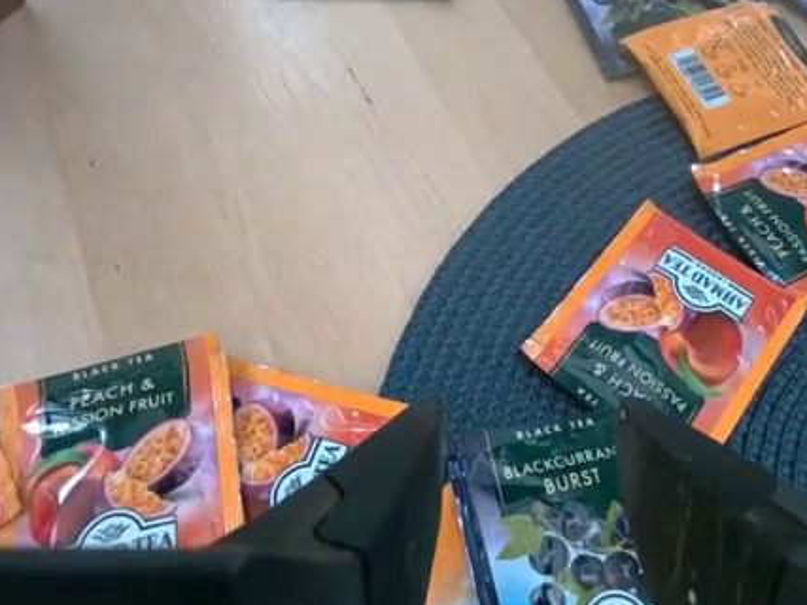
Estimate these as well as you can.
pre-approach end effector alignment for the dark blackcurrant sachet at (549,513) (centimeters) = right: 1 and down: 5
forward reach from the jaw tips to the dark blackcurrant sachet at (549,513) (centimeters) = 4
